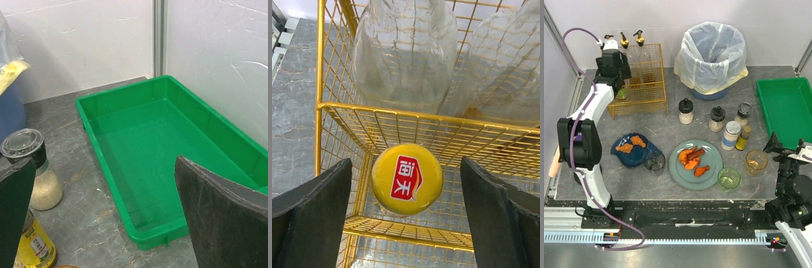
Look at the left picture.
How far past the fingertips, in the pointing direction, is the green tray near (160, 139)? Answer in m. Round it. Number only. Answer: 0.23
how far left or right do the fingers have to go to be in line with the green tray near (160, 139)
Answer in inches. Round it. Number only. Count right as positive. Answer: 5
